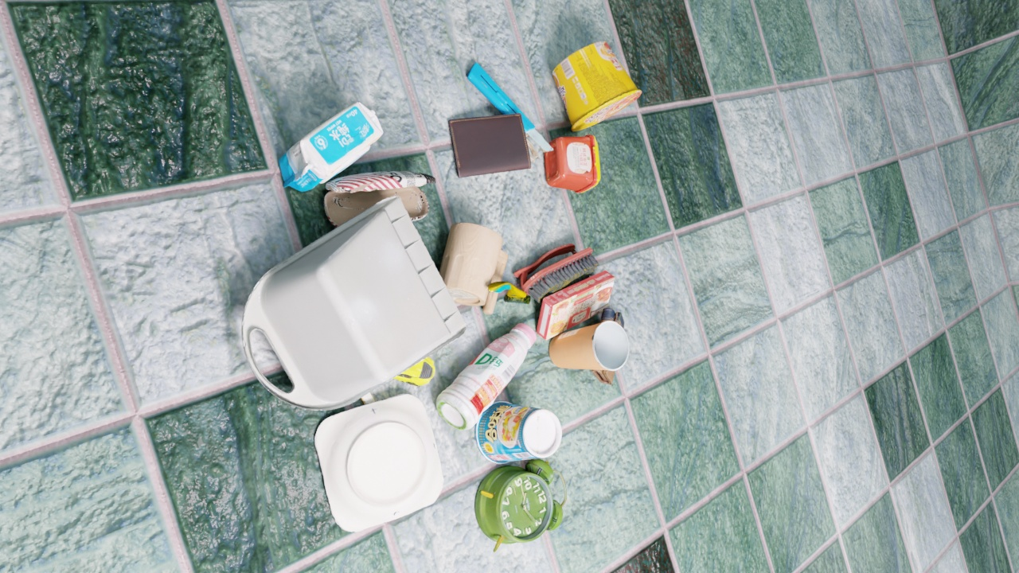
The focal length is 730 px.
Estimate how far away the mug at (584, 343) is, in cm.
118.4
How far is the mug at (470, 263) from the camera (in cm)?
111.4
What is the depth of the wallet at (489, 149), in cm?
117.0
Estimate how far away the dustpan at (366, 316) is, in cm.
96.8
